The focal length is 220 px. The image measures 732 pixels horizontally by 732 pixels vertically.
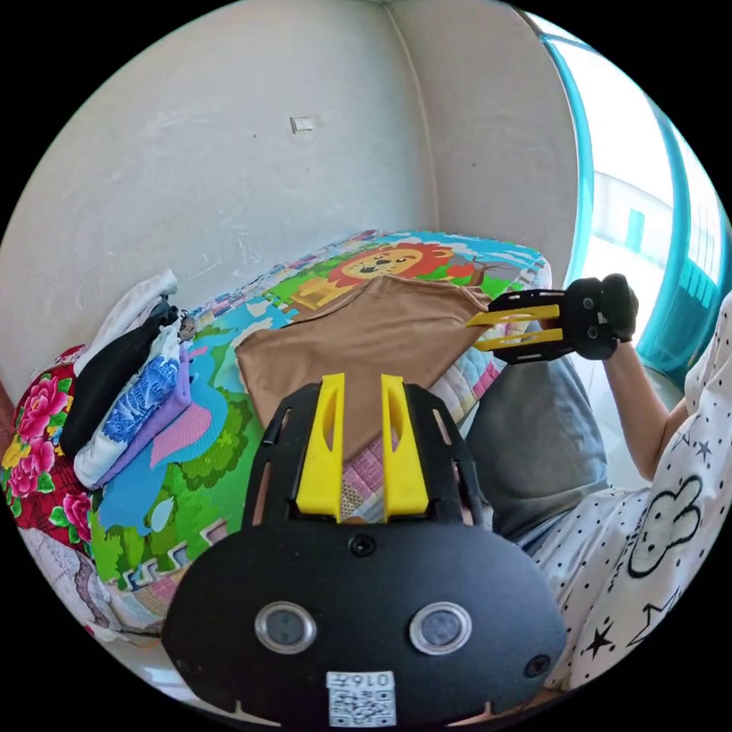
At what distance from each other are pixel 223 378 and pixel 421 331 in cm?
45.0

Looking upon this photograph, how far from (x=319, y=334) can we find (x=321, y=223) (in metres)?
1.154

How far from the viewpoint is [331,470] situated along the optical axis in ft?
0.232

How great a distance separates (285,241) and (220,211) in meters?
0.420

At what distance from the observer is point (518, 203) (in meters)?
1.158

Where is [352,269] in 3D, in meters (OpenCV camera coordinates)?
(-0.049, -0.354, 0.760)

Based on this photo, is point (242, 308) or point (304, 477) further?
point (242, 308)

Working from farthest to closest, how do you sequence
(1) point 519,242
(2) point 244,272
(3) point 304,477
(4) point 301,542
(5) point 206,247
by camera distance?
(1) point 519,242 > (2) point 244,272 > (5) point 206,247 > (3) point 304,477 > (4) point 301,542

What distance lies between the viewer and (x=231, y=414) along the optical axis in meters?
0.359

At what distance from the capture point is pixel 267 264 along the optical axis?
1.127 meters

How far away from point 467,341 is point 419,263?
44.5 cm

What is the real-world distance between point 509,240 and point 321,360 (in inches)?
77.46

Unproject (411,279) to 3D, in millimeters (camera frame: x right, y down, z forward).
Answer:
(106, -204, 487)

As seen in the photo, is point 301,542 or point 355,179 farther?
point 355,179

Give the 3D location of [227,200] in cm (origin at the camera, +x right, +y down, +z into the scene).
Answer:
(-71.6, -85.7, 79.7)

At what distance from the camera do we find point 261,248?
3.465ft

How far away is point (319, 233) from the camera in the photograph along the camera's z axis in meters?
1.226

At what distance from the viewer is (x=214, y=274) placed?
3.150 feet

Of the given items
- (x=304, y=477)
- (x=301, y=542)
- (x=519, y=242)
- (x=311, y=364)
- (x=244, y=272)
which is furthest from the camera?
(x=519, y=242)

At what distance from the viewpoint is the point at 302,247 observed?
47.50 inches

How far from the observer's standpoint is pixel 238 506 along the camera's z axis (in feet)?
0.765

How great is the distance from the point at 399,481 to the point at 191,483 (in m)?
0.392

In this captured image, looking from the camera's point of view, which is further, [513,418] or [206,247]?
[206,247]
